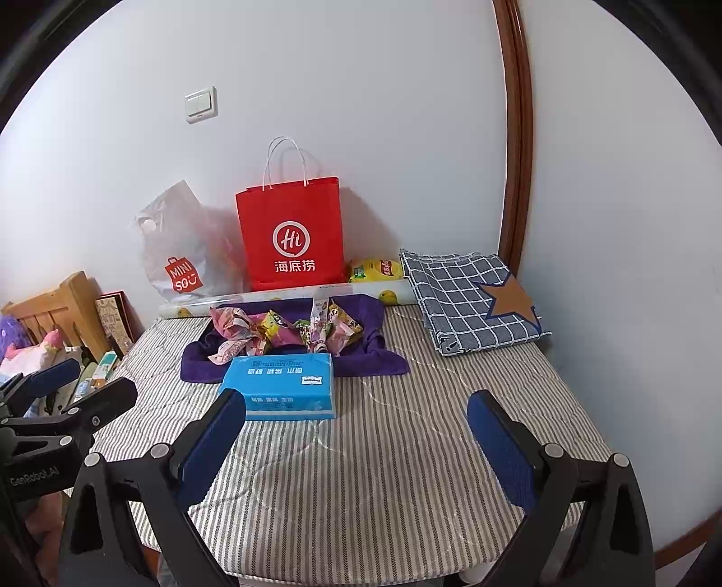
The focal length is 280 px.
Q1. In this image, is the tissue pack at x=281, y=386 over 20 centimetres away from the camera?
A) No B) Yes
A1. B) Yes

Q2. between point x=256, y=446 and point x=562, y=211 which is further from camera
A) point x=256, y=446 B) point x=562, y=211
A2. B) point x=562, y=211

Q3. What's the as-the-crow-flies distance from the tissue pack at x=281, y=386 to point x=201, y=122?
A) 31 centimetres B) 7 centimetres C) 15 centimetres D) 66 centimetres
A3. D) 66 centimetres

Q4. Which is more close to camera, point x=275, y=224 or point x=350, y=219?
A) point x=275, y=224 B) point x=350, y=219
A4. A) point x=275, y=224

